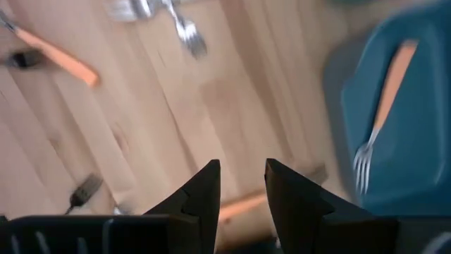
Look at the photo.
> What left-right and up-down translation of the end effector aligns it with the teal bin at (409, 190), leaving depth alone?
A) 27 centimeters to the left, 15 centimeters up
B) 27 centimeters to the right, 15 centimeters down
C) 27 centimeters to the left, 15 centimeters down
D) 27 centimeters to the right, 15 centimeters up
B
